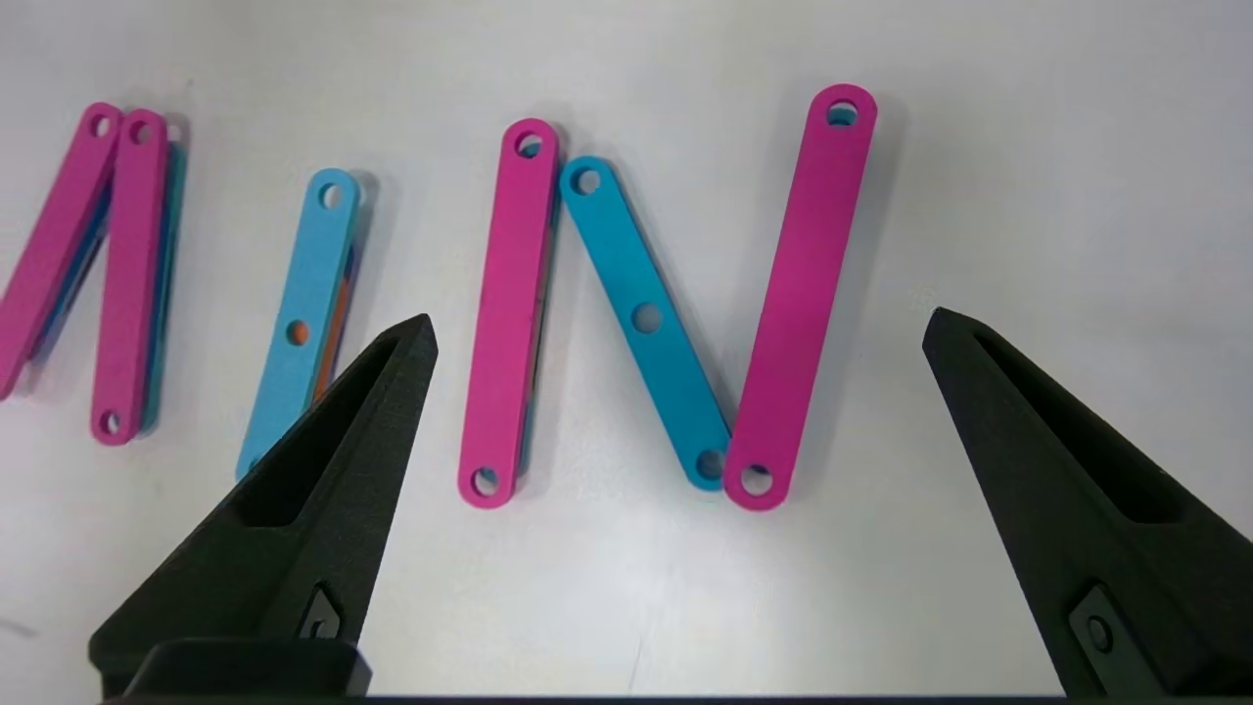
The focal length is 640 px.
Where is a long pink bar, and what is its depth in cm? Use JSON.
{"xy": [137, 204], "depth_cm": 24.1}
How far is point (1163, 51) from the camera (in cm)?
18.4
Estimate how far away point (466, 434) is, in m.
0.209
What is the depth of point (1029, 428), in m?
0.092
